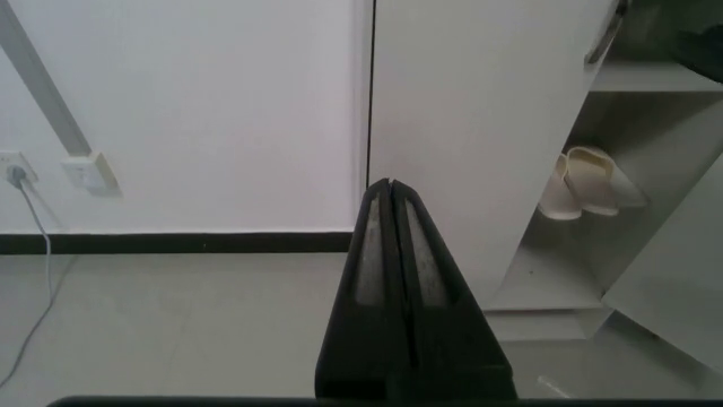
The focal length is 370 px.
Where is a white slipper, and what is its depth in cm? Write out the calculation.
Pixel: (591, 164)
Edges: (567, 183), (610, 180)
Apparent size = √((610 - 567)² + (183 - 180)²) = 43 px
Actual size ≈ 8.8 cm
Distance from the camera = focal length · actual size / apparent size = 370 · 8.8 / 43 = 75.7 cm
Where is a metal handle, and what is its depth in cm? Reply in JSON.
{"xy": [595, 52], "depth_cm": 43.1}
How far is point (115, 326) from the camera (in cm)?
94.5
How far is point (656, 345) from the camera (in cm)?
93.6
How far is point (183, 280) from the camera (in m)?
1.038
